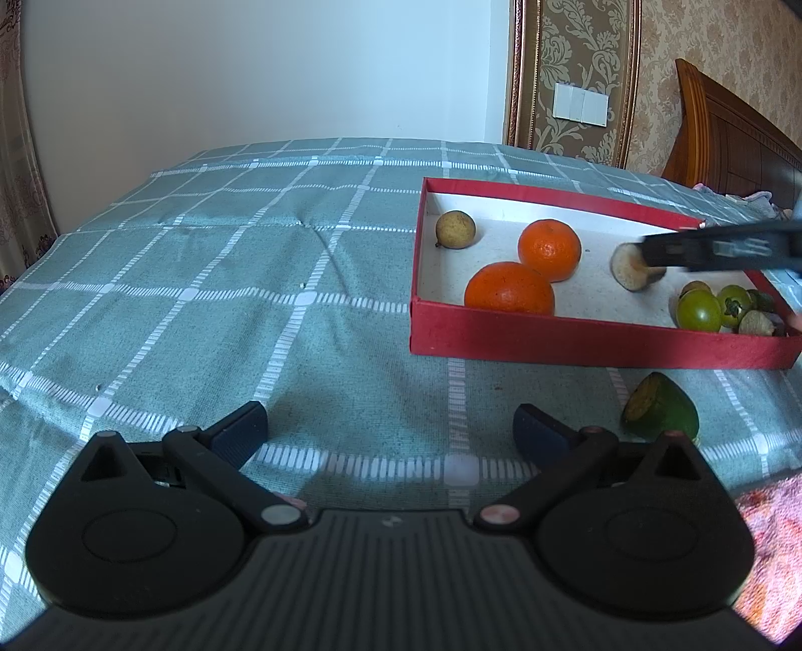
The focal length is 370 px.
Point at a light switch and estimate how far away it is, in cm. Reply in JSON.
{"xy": [579, 102], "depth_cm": 72.7}
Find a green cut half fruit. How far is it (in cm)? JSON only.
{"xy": [661, 414], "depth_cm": 12.8}
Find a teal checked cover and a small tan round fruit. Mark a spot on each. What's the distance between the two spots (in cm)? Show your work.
Teal checked cover: pixel (250, 280), depth: about 24.1 cm
Small tan round fruit: pixel (454, 229), depth: about 25.7 cm
Gap in the image plane: about 14.6 cm
Depth gap = 25.7 - 24.1 = 1.6 cm
Straight-line distance = sqrt(gap in the image plane^2 + depth gap^2) = sqrt(14.6^2 + 1.6^2) = 14.7 cm
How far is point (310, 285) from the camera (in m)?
0.236
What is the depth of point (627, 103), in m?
0.739
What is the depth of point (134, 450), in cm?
8.0
